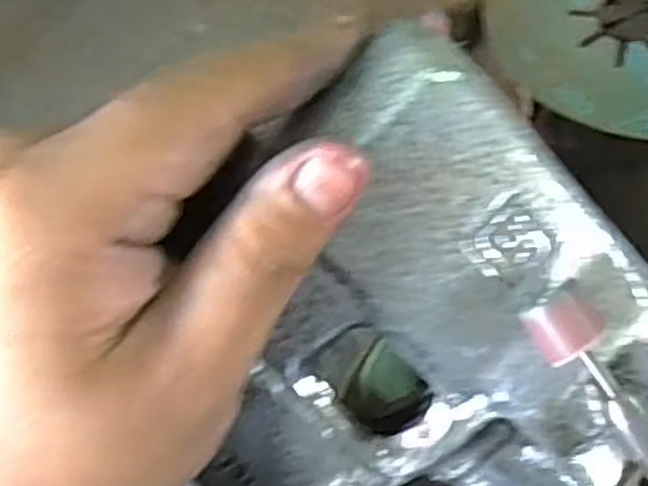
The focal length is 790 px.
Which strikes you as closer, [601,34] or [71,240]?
[71,240]

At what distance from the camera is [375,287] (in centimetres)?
16.8

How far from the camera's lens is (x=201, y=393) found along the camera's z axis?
151 millimetres

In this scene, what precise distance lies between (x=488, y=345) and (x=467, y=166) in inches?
1.58

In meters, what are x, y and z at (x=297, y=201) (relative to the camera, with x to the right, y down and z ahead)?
(-0.005, -0.008, 0.148)

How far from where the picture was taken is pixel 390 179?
0.527 feet

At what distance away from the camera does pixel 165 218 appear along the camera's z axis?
0.490ft

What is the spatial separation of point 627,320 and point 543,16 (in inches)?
6.59

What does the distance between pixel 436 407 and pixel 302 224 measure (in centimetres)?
6.2

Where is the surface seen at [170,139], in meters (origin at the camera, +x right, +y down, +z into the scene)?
(-0.028, -0.019, 0.146)

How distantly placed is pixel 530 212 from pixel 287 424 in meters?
0.074

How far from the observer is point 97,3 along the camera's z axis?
33.6 centimetres

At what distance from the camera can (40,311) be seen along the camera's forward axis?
140 millimetres

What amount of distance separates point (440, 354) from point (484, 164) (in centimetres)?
4.3

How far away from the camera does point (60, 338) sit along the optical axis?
0.142 metres

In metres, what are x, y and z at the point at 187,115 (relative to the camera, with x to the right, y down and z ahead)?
(-0.025, -0.024, 0.148)

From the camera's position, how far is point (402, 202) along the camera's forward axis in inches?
6.38

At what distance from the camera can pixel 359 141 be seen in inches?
6.28

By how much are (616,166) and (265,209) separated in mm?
178
